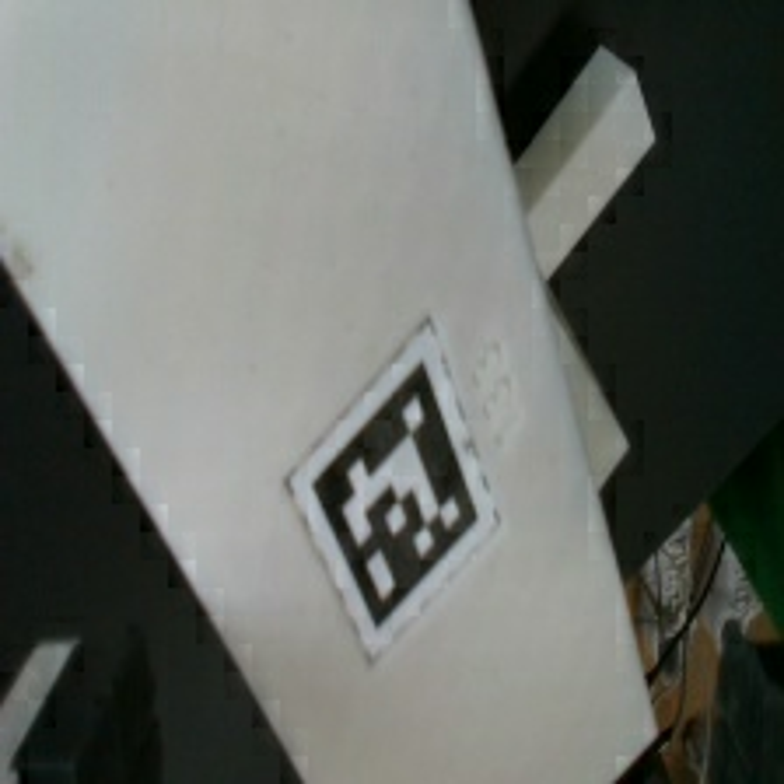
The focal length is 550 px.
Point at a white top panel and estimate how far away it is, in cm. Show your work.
Pixel: (246, 316)
Opposite edges: (108, 441), (556, 329)
Span in pixels = √((556 − 108)² + (441 − 329)²) = 462 px
Real span ≈ 6.4 cm
Distance = focal length × real span / span in pixels = 550 × 6.4 / 462 = 7.6 cm
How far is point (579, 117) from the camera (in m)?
0.232
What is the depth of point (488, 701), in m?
0.103
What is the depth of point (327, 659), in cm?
9.3
